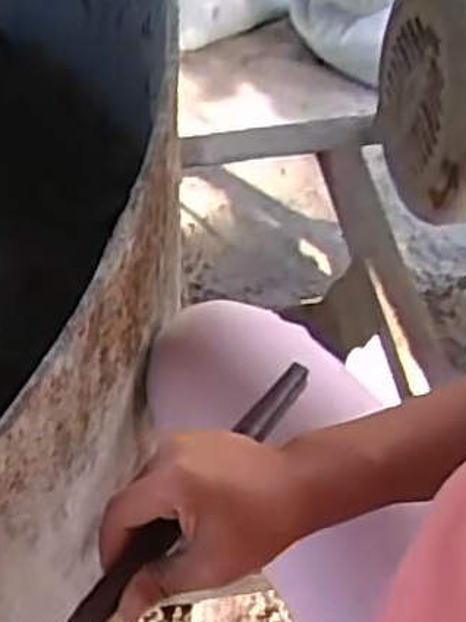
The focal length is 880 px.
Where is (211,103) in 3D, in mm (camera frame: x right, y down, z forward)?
(-57, -503, 2272)

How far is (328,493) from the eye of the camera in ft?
1.545

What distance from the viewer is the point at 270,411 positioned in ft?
1.759

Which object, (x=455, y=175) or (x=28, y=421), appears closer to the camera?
(x=28, y=421)

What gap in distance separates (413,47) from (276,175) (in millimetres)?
1081

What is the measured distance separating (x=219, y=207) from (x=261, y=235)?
0.371 feet

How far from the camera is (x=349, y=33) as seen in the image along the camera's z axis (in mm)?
2203

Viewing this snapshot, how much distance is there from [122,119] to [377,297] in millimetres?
416

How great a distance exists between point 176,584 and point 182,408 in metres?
0.225

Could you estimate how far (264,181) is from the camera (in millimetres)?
2040

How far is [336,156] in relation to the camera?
1.341 m

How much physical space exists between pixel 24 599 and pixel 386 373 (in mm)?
704

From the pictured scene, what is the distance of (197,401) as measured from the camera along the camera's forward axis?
65.8 cm

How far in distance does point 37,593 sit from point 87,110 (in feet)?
2.304

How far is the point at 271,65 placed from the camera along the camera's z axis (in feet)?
7.648

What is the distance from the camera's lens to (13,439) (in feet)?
1.475

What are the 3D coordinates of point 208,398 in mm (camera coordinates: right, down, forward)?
(-18, 66, 658)

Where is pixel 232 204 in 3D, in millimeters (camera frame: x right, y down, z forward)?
(-5, -227, 1991)

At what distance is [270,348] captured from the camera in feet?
2.173
